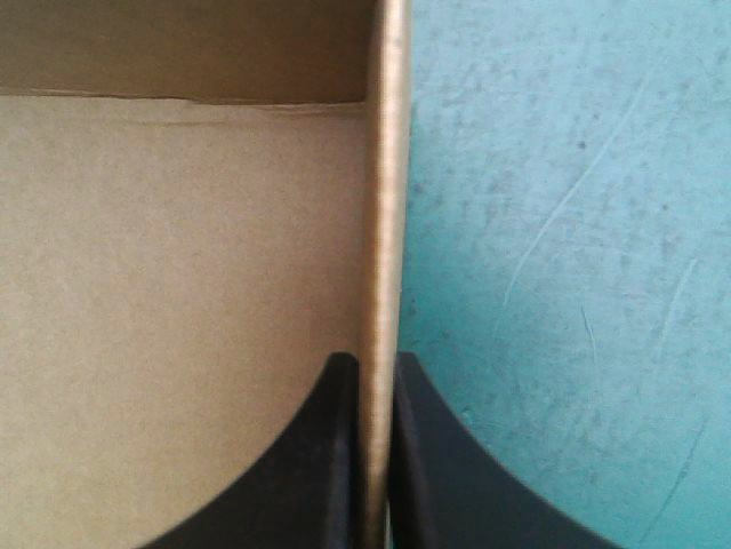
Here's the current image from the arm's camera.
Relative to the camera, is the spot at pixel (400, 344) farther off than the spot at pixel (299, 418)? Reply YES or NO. YES
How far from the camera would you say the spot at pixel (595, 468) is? I'd estimate 17.7 cm.
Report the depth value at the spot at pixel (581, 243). 17.2 cm or so.
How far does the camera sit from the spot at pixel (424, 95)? Looks like 17.3 cm.
